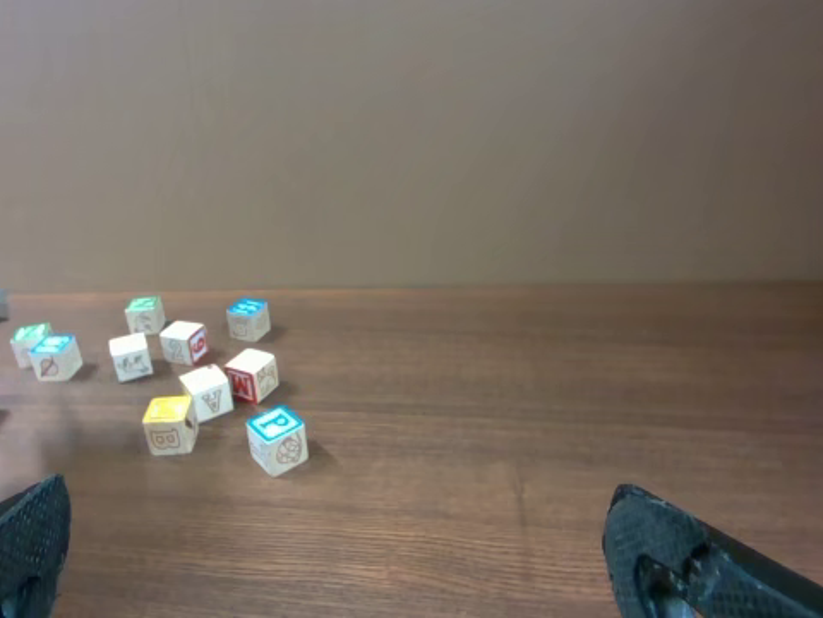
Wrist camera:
Does the TCP fall short of the pale wooden cube at pixel (168,421) after 17 in along its heading? -> Nope
left/right distance from the fingertips to the top cube at pixel (249,315) -> Left 3.4 in
How far away is the white cube at pixel (208,388) from the hand's fingertips? -> 13.4 in
Say whether the arm needs to shift left or right to align with the pale wooden cube at pixel (168,421). -> Left
Guess how far the top cube at pixel (249,315) is from the lens. -> 20.8 in
